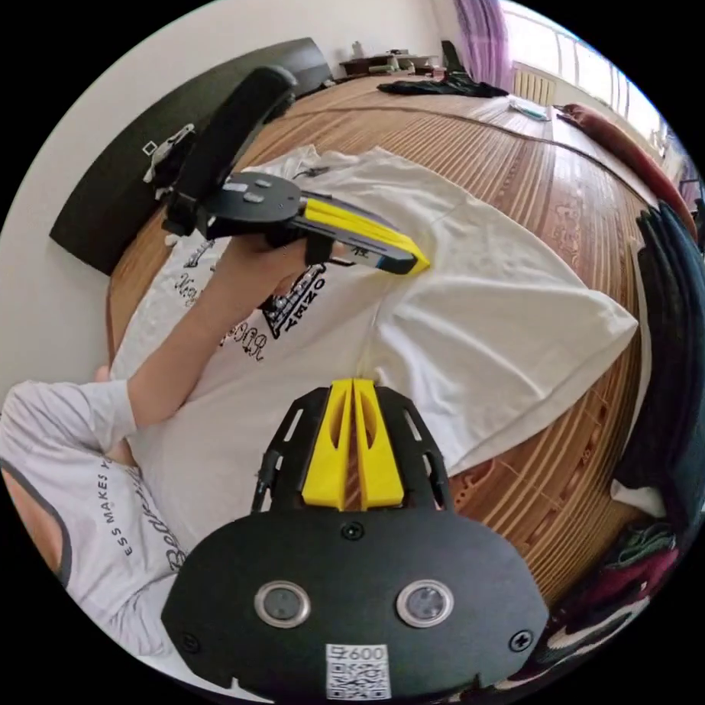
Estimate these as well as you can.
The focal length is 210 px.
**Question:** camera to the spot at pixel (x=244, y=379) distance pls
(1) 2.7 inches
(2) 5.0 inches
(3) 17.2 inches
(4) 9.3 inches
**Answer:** 4

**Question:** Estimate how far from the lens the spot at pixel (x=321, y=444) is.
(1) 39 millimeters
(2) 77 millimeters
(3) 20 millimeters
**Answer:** 2

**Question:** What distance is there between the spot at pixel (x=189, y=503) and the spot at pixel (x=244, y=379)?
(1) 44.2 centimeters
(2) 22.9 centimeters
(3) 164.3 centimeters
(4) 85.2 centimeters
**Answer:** 2

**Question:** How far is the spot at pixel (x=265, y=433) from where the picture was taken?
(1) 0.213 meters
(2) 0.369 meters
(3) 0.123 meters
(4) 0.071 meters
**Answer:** 1

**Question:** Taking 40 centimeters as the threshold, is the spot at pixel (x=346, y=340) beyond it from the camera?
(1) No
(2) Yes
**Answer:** 1

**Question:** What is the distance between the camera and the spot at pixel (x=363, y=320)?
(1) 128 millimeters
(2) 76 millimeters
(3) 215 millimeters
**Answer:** 3

